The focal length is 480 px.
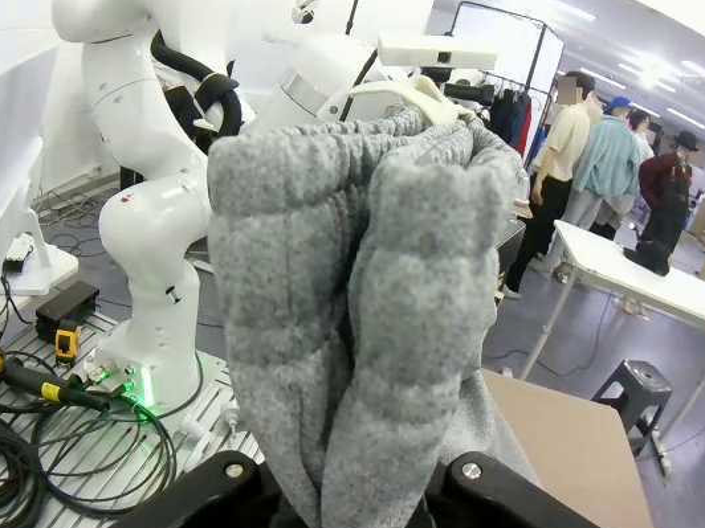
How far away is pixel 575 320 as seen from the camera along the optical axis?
10.755 feet

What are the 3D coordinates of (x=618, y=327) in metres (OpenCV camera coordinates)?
(2.095, 0.502, 3.370)

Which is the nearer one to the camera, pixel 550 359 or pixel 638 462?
pixel 638 462

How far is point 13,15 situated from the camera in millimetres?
1739

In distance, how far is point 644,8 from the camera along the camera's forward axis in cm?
306.4

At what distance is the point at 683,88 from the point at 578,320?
4123 millimetres

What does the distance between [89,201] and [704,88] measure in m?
6.56

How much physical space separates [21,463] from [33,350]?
0.28 m

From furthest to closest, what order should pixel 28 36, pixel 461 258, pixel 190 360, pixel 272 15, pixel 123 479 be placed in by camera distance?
1. pixel 272 15
2. pixel 28 36
3. pixel 190 360
4. pixel 123 479
5. pixel 461 258

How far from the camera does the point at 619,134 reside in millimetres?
3213

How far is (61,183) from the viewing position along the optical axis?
294.0cm

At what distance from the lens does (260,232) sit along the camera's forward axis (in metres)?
0.07

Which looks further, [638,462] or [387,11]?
[387,11]

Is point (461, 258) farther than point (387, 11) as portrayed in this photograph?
No

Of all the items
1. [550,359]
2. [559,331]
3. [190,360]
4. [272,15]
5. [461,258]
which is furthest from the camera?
[272,15]

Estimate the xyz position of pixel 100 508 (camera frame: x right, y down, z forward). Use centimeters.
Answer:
(-35.3, 34.2, 54.5)

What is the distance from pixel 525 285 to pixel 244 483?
3806 mm

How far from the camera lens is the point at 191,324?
0.73 metres

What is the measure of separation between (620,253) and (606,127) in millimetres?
1757

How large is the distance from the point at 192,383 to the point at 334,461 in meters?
0.76

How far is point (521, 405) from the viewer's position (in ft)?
2.58

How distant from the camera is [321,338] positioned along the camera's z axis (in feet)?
0.24

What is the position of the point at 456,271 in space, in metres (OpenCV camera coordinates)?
(0.014, 0.001, 0.062)
